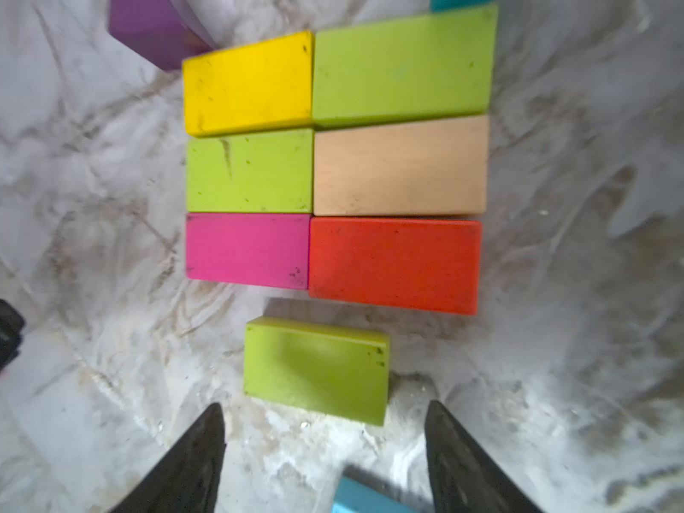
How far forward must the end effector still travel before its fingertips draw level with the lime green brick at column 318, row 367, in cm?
2.0cm more.
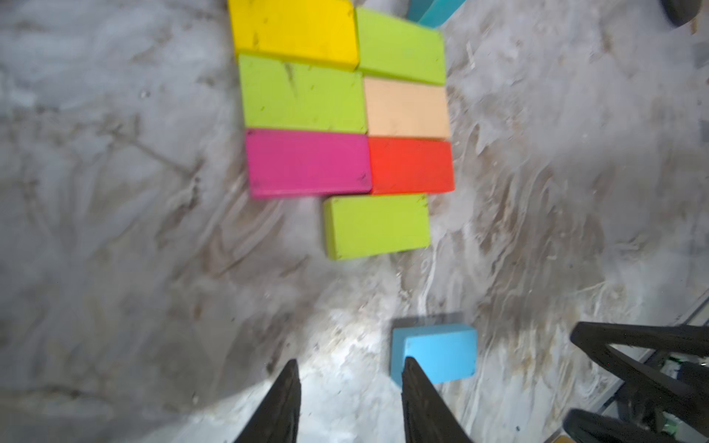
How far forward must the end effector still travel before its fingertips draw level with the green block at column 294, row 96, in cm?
6.7cm more.
